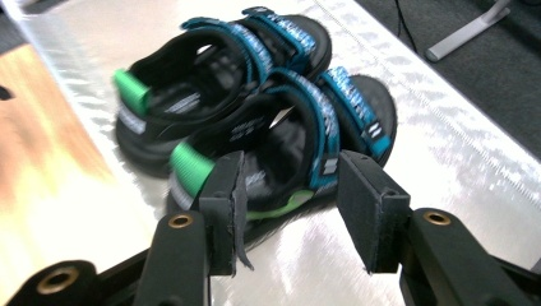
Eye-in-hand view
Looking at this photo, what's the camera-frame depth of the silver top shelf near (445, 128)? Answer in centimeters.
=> 22.8
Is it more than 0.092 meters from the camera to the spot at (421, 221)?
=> no
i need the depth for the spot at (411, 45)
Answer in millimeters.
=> 1247
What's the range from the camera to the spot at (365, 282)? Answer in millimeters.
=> 190
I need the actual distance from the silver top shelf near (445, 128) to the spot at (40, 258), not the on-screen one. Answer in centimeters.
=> 49.3
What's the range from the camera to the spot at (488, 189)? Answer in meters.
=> 0.212
